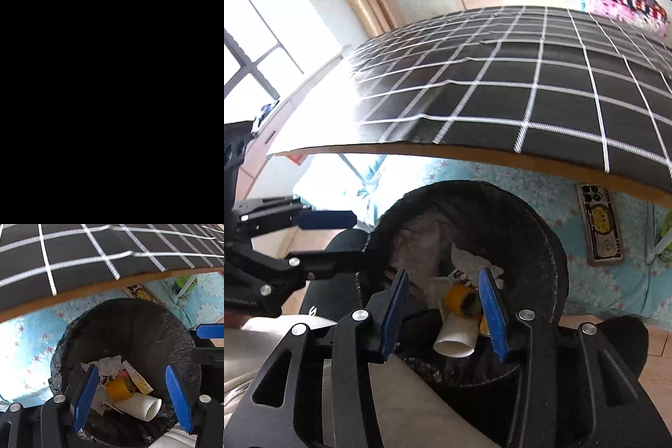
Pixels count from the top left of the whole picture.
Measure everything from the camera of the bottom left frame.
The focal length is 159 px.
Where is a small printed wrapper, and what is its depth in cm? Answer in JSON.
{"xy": [140, 379], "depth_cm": 34.5}
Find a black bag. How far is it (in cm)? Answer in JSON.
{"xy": [128, 328], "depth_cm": 29.6}
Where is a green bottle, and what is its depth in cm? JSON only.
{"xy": [184, 283], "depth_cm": 48.1}
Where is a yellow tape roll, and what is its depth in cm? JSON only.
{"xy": [119, 388], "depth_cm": 30.1}
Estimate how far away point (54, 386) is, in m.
0.173
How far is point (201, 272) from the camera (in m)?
0.182
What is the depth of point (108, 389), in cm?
30.9
